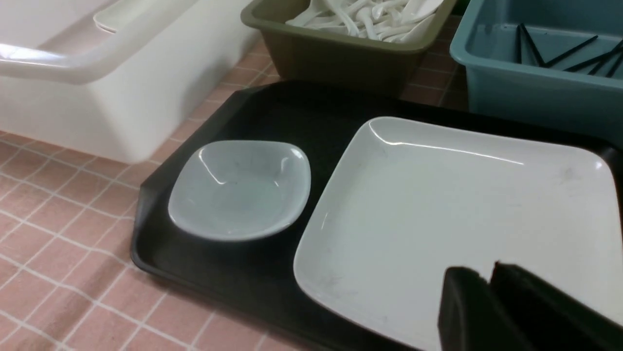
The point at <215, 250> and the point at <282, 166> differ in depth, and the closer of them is the point at <215, 250>.
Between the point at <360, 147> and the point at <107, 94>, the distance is 246 millimeters.
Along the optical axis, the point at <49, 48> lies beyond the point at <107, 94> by 289 millimeters.
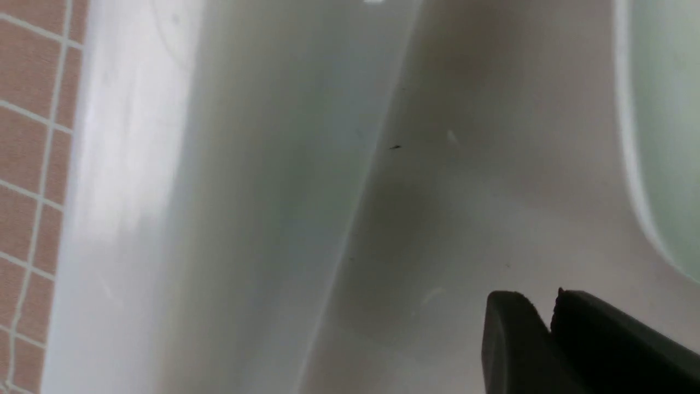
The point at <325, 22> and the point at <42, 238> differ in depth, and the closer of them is the point at <325, 22>.
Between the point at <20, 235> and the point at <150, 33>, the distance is 133 millimeters.
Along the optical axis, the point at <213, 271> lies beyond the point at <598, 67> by 53 millimeters.
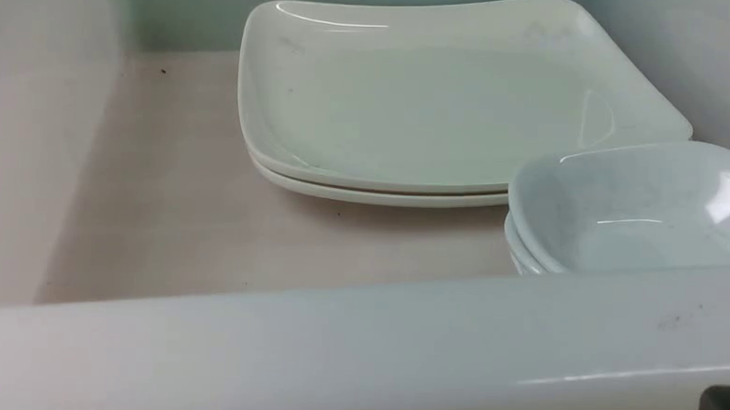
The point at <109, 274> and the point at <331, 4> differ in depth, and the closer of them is the point at <109, 274>.
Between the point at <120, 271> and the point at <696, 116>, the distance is 302 millimeters.
